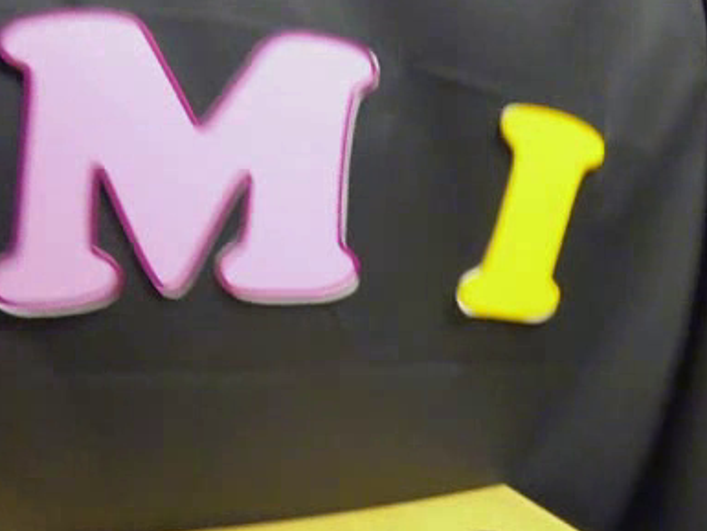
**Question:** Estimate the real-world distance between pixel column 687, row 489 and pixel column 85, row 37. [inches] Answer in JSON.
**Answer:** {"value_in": 39.7}

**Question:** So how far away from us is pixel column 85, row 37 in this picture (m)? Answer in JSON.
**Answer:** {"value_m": 0.457}

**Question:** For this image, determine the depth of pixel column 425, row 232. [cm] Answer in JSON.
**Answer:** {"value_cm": 63.3}

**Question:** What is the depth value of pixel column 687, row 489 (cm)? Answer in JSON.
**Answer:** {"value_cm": 74.9}

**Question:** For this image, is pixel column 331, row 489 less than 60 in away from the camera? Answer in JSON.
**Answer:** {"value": true}

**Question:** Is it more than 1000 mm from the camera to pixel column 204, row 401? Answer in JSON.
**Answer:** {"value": false}

